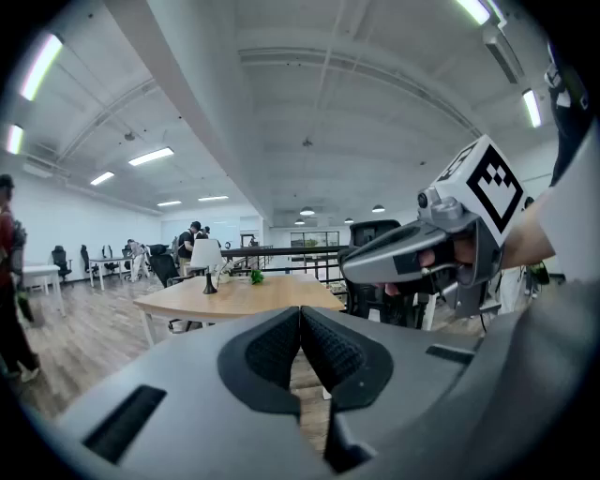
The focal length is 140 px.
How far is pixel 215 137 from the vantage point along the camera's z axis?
1185 mm

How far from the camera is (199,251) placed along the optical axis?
0.810 m

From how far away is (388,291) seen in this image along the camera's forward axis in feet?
0.491

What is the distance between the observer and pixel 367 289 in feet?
2.933

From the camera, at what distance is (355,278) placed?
0.491 feet

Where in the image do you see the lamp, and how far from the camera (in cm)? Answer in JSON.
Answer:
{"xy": [206, 259], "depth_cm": 81.3}

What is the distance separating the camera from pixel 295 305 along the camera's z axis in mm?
714

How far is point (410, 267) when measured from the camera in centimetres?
11.1

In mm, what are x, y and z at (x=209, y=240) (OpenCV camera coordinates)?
(-605, 16, 860)

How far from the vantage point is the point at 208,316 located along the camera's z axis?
0.590 metres
